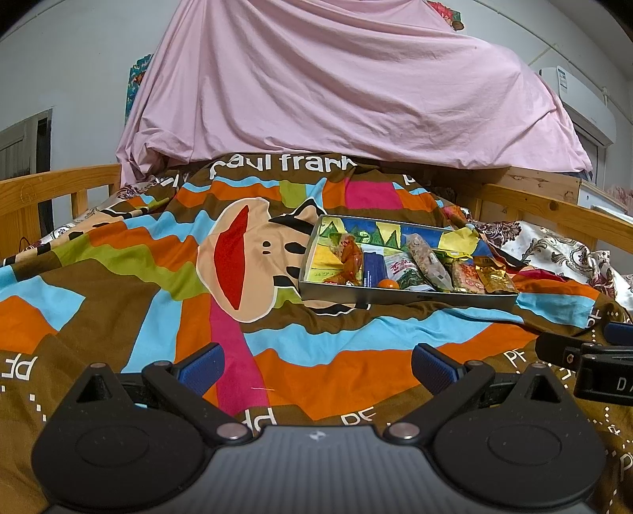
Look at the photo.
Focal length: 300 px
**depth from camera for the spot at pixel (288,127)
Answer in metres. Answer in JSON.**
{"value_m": 0.785}

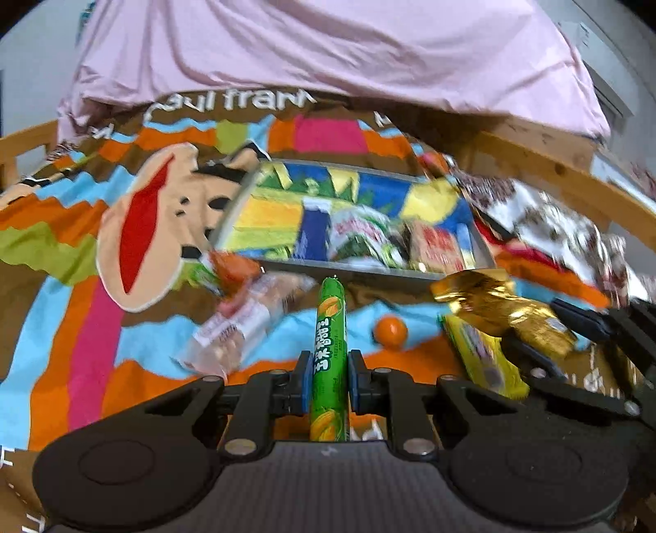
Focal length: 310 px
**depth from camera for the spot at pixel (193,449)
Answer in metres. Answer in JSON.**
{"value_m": 0.054}

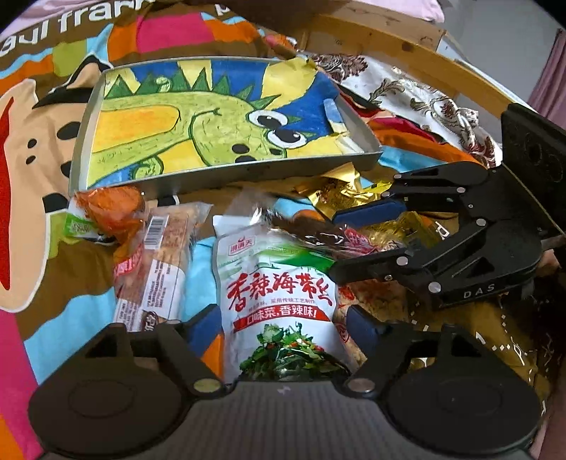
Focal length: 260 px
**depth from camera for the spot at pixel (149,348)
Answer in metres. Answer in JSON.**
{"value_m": 0.077}

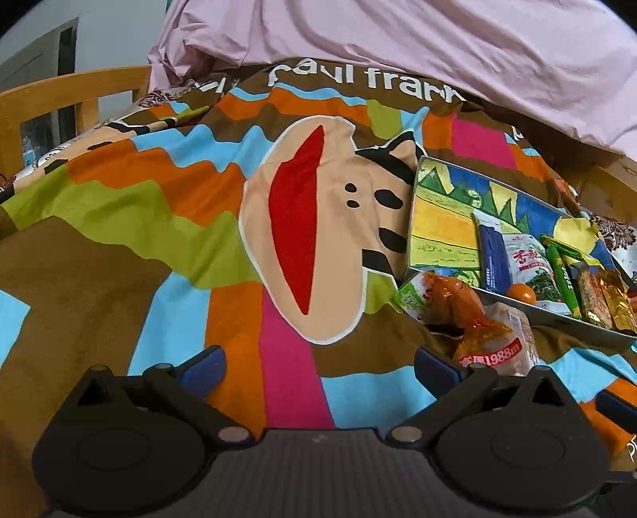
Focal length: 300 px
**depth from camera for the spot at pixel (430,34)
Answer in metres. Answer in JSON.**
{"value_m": 0.456}

